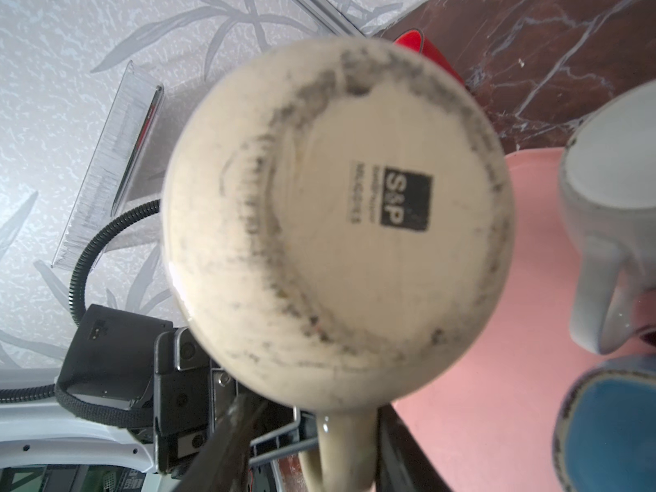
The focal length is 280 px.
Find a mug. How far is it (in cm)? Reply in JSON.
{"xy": [635, 169], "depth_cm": 10.4}
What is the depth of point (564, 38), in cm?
24.7
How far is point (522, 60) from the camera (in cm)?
27.5
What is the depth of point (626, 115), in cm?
11.1
